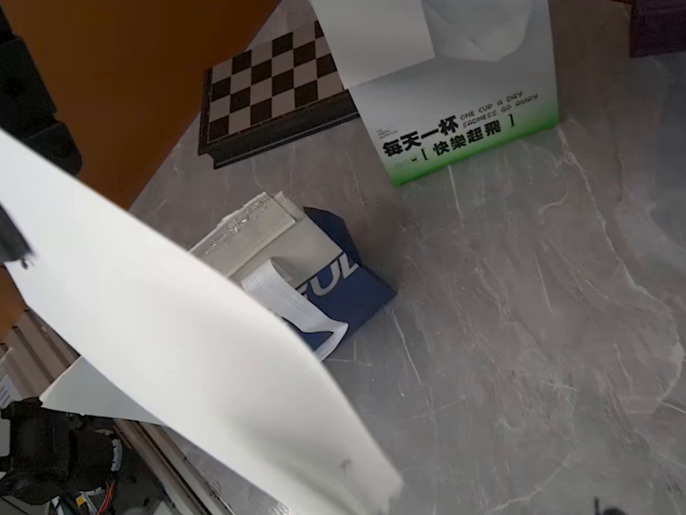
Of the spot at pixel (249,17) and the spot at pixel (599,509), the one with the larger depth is the spot at pixel (249,17).
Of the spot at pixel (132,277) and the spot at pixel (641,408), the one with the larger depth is the spot at pixel (641,408).
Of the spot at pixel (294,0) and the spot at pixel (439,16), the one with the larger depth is the spot at pixel (294,0).
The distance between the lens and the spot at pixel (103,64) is 72.2 cm.
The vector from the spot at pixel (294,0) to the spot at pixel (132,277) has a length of 82.6 cm.
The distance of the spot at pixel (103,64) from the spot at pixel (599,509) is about 79.6 cm.
